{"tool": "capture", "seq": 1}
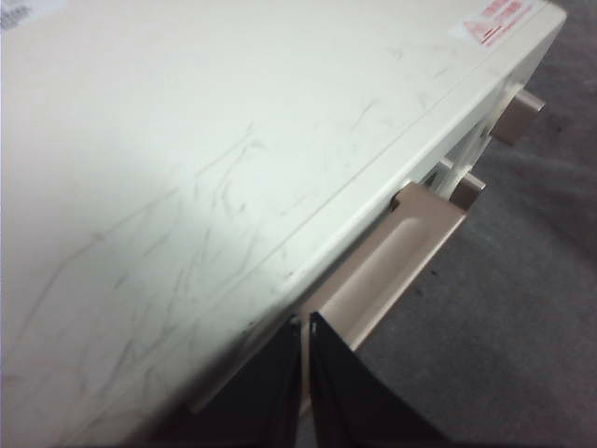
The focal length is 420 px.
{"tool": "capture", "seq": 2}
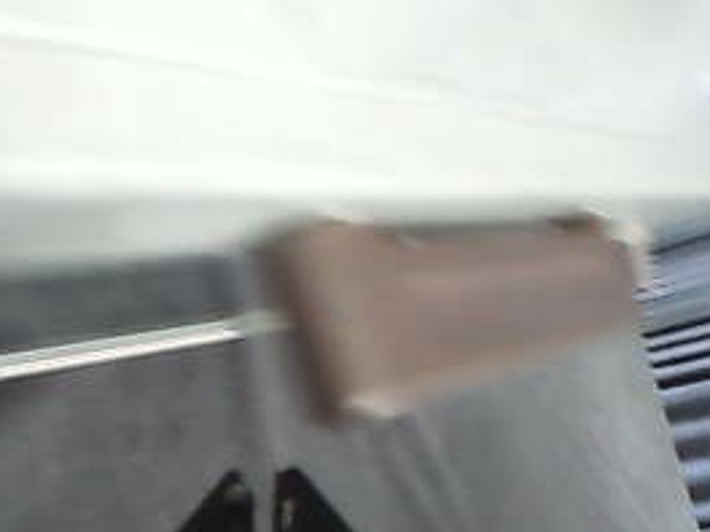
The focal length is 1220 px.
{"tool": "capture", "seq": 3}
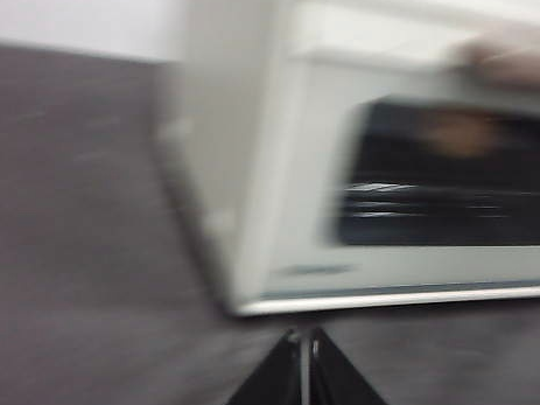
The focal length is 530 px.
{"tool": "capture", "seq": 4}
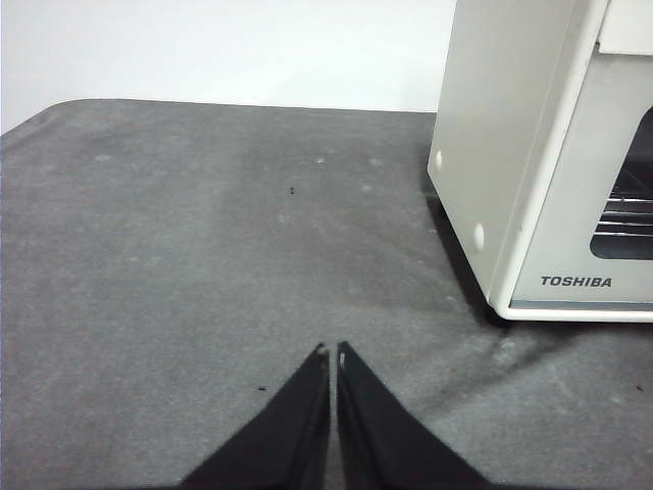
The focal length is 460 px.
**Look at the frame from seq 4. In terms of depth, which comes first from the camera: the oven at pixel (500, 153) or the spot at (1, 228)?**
The oven at pixel (500, 153).

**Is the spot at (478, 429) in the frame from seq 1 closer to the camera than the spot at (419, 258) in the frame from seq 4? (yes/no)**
Yes.

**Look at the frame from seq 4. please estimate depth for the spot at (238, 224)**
~16.1 inches.

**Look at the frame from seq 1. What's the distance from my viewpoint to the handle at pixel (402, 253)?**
~6.2 inches.

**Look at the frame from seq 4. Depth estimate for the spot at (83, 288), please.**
~12.9 inches.

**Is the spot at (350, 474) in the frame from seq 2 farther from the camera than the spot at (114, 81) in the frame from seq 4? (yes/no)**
No.

